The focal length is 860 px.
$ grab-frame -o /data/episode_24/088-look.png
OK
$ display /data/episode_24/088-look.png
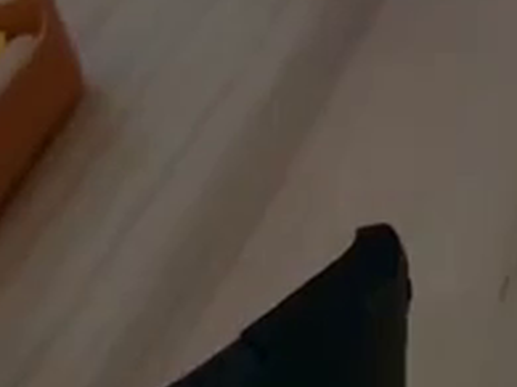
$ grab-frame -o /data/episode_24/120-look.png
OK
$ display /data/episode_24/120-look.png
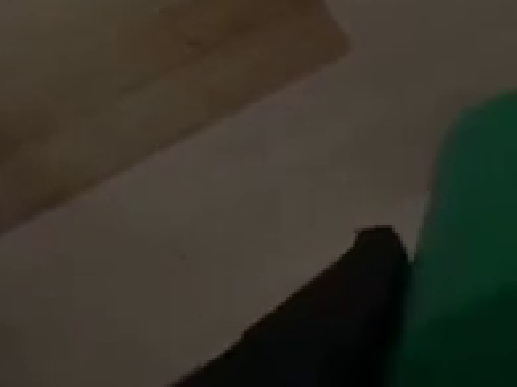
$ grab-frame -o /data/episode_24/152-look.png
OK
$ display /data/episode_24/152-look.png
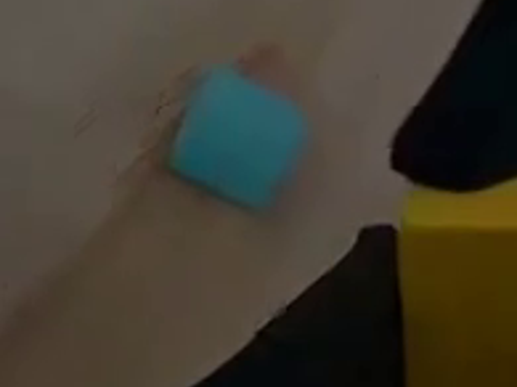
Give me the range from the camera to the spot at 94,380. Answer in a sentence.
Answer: From where the picture was taken, the spot at 94,380 is about 22.0cm away.
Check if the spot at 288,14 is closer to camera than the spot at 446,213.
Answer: no
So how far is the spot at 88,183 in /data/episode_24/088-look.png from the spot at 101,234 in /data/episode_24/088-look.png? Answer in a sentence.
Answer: The distance separating the spot at 88,183 in /data/episode_24/088-look.png and the spot at 101,234 in /data/episode_24/088-look.png is roughly 3.0cm.
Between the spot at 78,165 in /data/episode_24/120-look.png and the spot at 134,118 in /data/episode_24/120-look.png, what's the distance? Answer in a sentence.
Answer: The vector from the spot at 78,165 in /data/episode_24/120-look.png to the spot at 134,118 in /data/episode_24/120-look.png has a length of 1.3cm.
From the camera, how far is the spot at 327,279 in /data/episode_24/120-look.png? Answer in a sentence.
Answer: From the lens, the spot at 327,279 in /data/episode_24/120-look.png is about 9.0cm away.
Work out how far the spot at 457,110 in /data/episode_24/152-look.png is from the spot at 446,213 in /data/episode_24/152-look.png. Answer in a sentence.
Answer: The spot at 457,110 in /data/episode_24/152-look.png and the spot at 446,213 in /data/episode_24/152-look.png sit about 1.7cm from each other.
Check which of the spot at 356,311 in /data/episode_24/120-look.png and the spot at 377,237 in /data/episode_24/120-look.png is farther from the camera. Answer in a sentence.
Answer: Comparing the spot at 377,237 in /data/episode_24/120-look.png and the spot at 356,311 in /data/episode_24/120-look.png, the more distant object is the spot at 377,237 in /data/episode_24/120-look.png.
